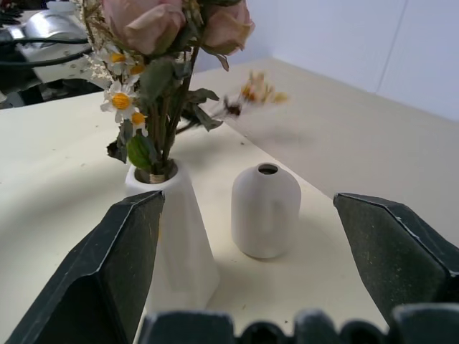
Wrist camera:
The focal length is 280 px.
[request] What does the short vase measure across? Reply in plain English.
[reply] The span of the short vase from edge to edge is 67 mm.
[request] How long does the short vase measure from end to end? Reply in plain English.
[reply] The real-world length of the short vase comes to approximately 101 mm.
